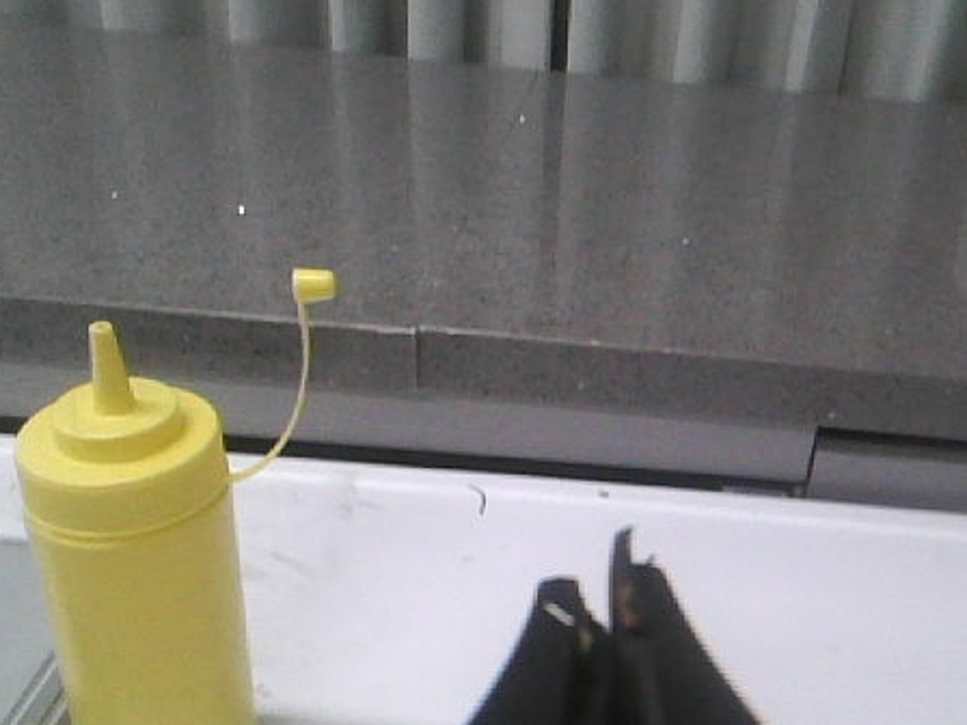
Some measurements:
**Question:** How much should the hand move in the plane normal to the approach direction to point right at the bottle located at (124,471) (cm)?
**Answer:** left by 14.4 and down by 7.3

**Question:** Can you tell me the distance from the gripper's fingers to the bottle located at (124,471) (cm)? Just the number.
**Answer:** 25.2

